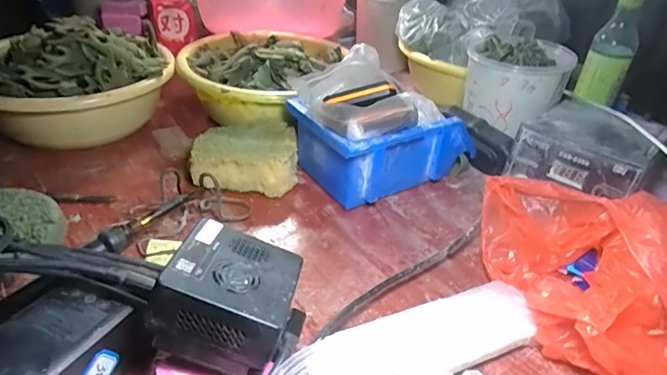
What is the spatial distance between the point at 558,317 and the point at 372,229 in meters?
0.18

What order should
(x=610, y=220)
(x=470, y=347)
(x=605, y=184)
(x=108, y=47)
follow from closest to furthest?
(x=470, y=347)
(x=610, y=220)
(x=605, y=184)
(x=108, y=47)

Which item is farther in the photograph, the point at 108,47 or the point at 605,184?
the point at 108,47

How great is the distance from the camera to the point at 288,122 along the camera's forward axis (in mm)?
519

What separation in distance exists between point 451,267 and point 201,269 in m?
0.23

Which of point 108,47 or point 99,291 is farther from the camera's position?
point 108,47

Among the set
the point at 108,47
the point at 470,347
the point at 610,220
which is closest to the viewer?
the point at 470,347

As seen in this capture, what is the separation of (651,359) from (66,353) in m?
0.36

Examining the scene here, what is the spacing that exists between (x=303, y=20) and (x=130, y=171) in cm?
37.6

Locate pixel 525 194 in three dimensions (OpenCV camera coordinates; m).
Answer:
(0.177, 0.006, 0.427)

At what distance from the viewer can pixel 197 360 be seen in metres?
0.27

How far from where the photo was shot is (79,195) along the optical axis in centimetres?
45.3

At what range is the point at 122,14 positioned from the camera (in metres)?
0.90

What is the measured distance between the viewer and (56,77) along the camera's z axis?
1.526 ft

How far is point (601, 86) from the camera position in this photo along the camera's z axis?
22.25 inches

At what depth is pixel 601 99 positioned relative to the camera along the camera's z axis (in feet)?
1.86

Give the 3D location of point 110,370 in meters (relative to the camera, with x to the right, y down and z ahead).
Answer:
(-0.136, 0.111, 0.280)

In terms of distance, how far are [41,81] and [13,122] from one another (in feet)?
0.18

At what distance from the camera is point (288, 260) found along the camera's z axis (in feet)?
1.02

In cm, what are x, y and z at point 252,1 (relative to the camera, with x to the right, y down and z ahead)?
(-11.9, -27.3, 67.9)

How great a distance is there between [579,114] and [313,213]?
0.30 metres

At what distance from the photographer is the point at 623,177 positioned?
404 mm

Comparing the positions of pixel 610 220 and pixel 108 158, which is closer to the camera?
pixel 610 220
